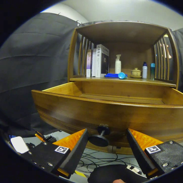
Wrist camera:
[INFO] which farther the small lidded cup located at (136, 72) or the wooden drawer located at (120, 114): The small lidded cup.
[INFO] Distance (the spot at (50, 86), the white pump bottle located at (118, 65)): 75.6 cm.
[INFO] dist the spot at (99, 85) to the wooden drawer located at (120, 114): 36.4 cm.
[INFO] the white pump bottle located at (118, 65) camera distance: 53.9 cm.
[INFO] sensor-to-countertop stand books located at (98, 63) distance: 51.9 cm.
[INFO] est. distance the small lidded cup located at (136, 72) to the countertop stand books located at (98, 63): 26.0 cm.
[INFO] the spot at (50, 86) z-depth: 87.9 cm.
